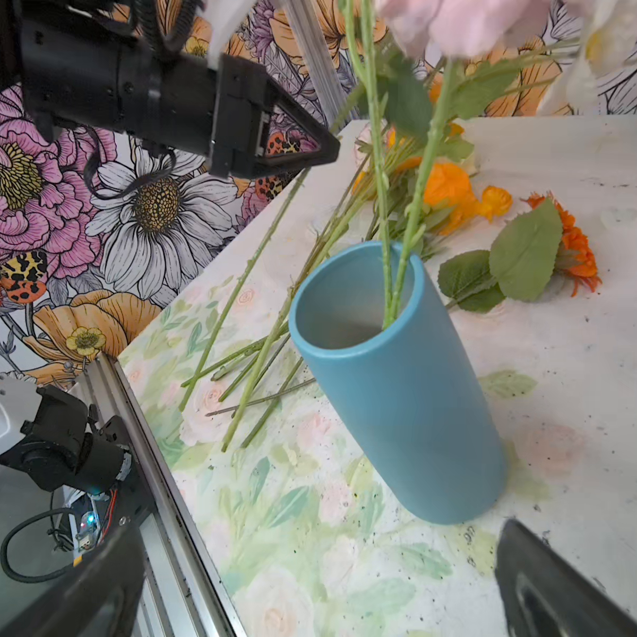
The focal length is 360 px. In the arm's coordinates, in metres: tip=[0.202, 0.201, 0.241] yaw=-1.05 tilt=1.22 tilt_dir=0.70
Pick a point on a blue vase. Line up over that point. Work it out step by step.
Blue vase: pixel (398, 381)
Where the gripper would land: (458, 617)
Offset right in the picture ≈ 0.021 m (measured parallel to the ground, though from here the point appears left of the landing spot)
Offset up in the picture ≈ 0.066 m
Picture right, in the arm's axes = (cos(yaw), sin(yaw)) = (cos(-1.05), sin(-1.05)) = (0.498, -0.867)
Picture up, in the arm's axes = (-sin(yaw), cos(yaw)) = (0.867, 0.498)
Move = offset right × picture right + offset up × picture up = 0.021 × (0.498, -0.867) + 0.066 × (0.867, 0.498) = (0.068, 0.015) m
New position = tip + move = (0.202, 0.201) + (0.068, 0.015) = (0.270, 0.216) m
Length of the move = √(0.068² + 0.015²) = 0.070 m
Lined up before the move (within 0.02 m)? 0.070 ≥ 0.02, so no
